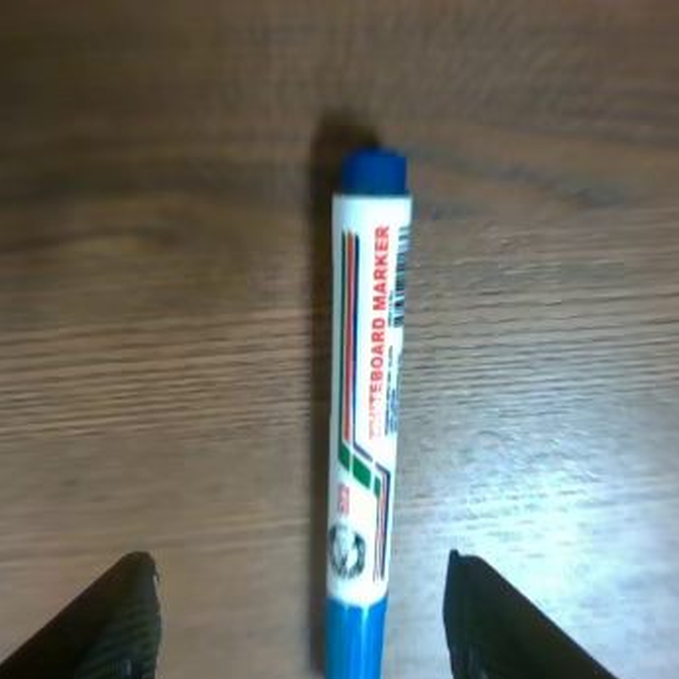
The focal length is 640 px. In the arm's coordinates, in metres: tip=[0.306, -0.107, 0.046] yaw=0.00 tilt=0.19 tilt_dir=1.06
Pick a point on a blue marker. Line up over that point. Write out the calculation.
Blue marker: pixel (365, 393)
Where the gripper would land: (281, 433)
Error right in the image ≈ 0.017 m
Error up in the image ≈ 0.015 m
Image right, in the arm's axes = (cos(yaw), sin(yaw)) = (cos(0.00), sin(0.00)) = (1.000, 0.000)
Image up, in the arm's axes = (-sin(yaw), cos(yaw)) = (0.000, 1.000)
Move = error right × image right + error up × image up = 0.017 × (1.000, 0.000) + 0.015 × (0.000, 1.000) = (0.017, 0.015) m
Target = tip + move = (0.306, -0.107) + (0.017, 0.015) = (0.323, -0.092) m
Length of the move = √(0.017² + 0.015²) = 0.023 m
Lined up before moving (within 0.02 m)? 0.023 ≥ 0.02, so no
